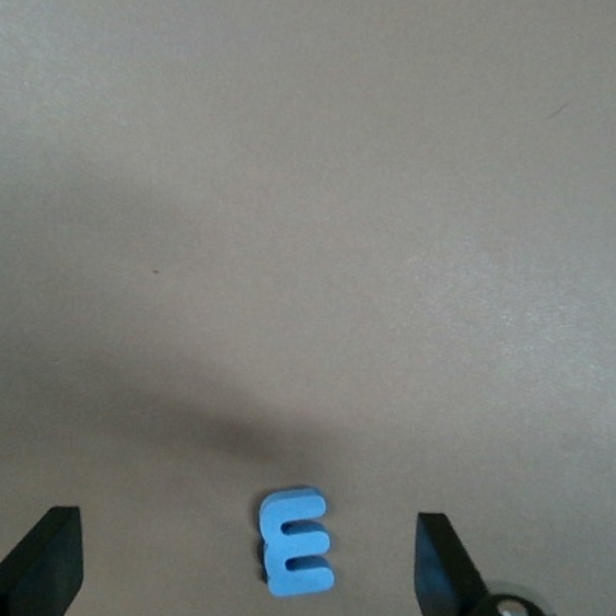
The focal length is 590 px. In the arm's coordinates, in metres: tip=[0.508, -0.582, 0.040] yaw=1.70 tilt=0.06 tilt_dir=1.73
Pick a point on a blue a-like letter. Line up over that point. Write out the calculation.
Blue a-like letter: pixel (297, 541)
Going straight down, the gripper lands at: (249, 481)
Gap right in the image ≈ 0.017 m
Gap up in the image ≈ -0.019 m
Image right, in the arm's axes = (cos(yaw), sin(yaw)) = (cos(1.70), sin(1.70)) = (-0.129, 0.992)
Image up, in the arm's axes = (-sin(yaw), cos(yaw)) = (-0.992, -0.129)
Move = gap right × image right + gap up × image up = 0.017 × (-0.129, 0.992) + (-0.019) × (-0.992, -0.129) = (0.017, 0.019) m
Target = tip + move = (0.508, -0.582) + (0.017, 0.019) = (0.525, -0.563) m
Length of the move = √(0.017² + 0.019²) = 0.025 m
Lined up already (within 0.02 m)? 0.025 ≥ 0.02, so no
